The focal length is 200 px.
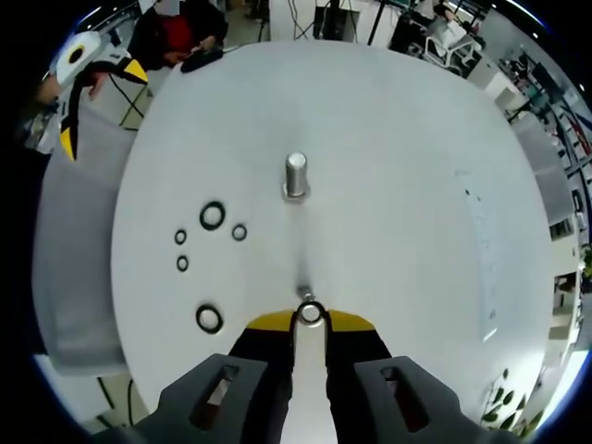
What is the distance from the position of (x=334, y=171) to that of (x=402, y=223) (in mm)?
108

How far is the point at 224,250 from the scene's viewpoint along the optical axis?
8.08 inches

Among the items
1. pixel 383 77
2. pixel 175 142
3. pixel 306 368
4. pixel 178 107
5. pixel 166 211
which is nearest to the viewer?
pixel 306 368

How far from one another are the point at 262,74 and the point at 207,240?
0.322m

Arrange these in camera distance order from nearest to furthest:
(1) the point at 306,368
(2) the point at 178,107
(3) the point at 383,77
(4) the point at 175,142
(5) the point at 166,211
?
(1) the point at 306,368
(5) the point at 166,211
(4) the point at 175,142
(2) the point at 178,107
(3) the point at 383,77

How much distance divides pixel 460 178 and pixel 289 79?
13.82 inches

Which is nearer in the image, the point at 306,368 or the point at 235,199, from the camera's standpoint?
the point at 306,368

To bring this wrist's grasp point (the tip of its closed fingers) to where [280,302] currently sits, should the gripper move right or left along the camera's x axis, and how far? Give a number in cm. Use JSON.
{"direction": "left", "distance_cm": 2.8}

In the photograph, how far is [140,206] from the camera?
21.3cm

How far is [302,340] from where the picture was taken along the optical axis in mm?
184

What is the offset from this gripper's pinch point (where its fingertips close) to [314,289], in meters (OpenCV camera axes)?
(0.008, 0.005, 0.074)

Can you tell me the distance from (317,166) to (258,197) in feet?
0.271

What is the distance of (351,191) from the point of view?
229mm

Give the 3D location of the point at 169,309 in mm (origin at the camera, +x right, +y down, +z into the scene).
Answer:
(-163, 101, 183)

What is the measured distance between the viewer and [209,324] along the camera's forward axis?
183 millimetres

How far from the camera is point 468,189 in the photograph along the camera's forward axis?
24.5 centimetres

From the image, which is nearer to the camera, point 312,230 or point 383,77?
point 312,230

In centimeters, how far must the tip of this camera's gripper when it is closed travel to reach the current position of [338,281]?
8.4

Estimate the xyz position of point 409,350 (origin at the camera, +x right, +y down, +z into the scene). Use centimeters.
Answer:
(13.2, 15.4, 18.2)

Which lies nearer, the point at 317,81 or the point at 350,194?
the point at 350,194

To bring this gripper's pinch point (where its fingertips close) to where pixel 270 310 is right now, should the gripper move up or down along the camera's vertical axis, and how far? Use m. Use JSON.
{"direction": "down", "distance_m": 0.027}

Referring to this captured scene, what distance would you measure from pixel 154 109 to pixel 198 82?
0.109m

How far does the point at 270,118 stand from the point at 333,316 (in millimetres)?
268

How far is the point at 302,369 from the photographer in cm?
17.5

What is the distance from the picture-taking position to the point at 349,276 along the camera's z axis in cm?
20.4

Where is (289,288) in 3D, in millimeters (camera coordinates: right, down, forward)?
(-14, 65, 199)

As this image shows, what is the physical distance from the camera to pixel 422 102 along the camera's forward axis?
295 millimetres
